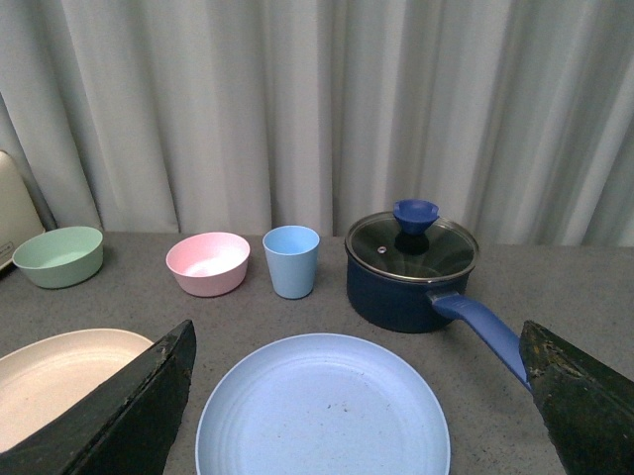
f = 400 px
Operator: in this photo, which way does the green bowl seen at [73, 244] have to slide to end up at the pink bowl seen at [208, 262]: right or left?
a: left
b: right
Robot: b
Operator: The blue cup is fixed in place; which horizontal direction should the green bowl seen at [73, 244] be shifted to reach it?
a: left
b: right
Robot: b
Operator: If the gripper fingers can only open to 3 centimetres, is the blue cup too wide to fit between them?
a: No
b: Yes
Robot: b
